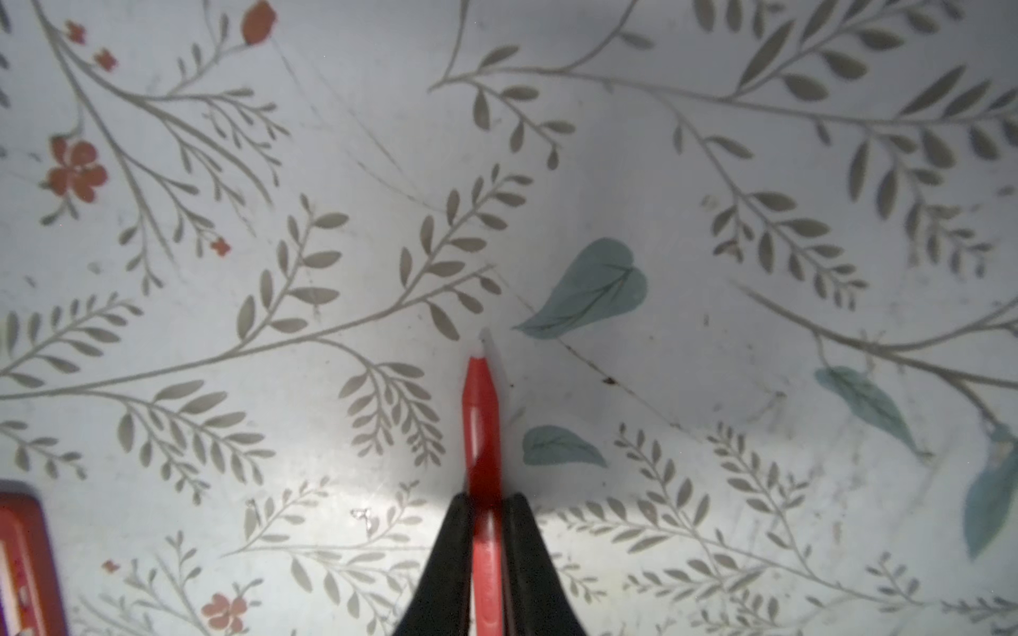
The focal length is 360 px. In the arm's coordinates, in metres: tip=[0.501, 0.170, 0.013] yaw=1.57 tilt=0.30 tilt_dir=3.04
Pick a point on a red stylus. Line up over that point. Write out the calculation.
Red stylus: pixel (482, 447)
Where the gripper would land: (495, 515)
Error right in the picture ≈ -0.003 m
Error up in the picture ≈ 0.019 m
Picture right, in the arm's axes = (cos(yaw), sin(yaw)) = (cos(1.57), sin(1.57)) = (0.001, 1.000)
Picture up, in the arm's axes = (-sin(yaw), cos(yaw)) = (-1.000, 0.001)
Move = error right × picture right + error up × picture up = -0.003 × (0.001, 1.000) + 0.019 × (-1.000, 0.001) = (-0.019, -0.003) m
Goal = tip + move = (0.501, 0.170) + (-0.019, -0.003) = (0.482, 0.167) m
Distance to move = √((-0.019)² + (-0.003)²) = 0.019 m
Lined up already (within 0.02 m)? 0.019 < 0.02, so yes
